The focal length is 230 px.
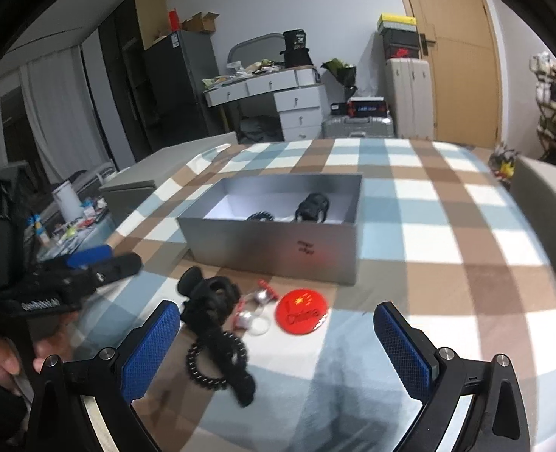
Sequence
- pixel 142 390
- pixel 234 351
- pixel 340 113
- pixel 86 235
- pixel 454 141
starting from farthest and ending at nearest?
1. pixel 454 141
2. pixel 340 113
3. pixel 86 235
4. pixel 234 351
5. pixel 142 390

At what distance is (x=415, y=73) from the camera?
3.574 ft

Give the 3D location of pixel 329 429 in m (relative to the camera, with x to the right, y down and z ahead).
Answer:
(0.032, 0.123, 0.100)

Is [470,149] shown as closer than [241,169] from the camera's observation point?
No

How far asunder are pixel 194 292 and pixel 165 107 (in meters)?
2.332

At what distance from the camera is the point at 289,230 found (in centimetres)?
18.3

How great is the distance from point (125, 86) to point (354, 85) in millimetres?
2427

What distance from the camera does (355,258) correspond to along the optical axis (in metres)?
0.175

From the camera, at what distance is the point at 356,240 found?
16.6cm

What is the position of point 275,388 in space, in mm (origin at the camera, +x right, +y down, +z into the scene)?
(-2, 110, 131)

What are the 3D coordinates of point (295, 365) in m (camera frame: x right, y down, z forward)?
(0.012, 0.099, 0.144)

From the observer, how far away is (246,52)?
172.3cm

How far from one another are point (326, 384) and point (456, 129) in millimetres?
2367

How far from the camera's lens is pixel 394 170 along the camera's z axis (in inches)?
14.41

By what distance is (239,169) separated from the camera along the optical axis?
1.689 feet

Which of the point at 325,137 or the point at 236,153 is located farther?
the point at 325,137

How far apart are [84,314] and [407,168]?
56.3cm

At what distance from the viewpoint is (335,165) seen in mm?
428

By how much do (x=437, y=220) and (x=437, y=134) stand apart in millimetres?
2089

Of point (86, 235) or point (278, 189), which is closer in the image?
point (278, 189)

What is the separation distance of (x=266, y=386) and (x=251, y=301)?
0.271 feet

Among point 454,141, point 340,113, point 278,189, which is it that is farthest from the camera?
point 454,141

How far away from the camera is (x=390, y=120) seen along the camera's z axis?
1225mm
